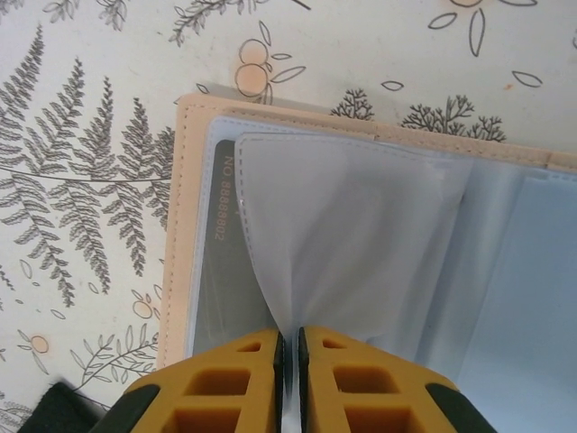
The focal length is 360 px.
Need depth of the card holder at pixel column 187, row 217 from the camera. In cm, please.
It's 12.1 cm away.
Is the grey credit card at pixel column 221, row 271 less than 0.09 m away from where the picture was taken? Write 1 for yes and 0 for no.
0
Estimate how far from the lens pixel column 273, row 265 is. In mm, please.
Depth: 104 mm.
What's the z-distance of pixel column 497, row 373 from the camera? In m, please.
Approximately 0.102 m.
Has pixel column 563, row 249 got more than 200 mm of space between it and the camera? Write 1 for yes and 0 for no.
0
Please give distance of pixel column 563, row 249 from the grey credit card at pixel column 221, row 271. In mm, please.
My estimate is 98 mm.
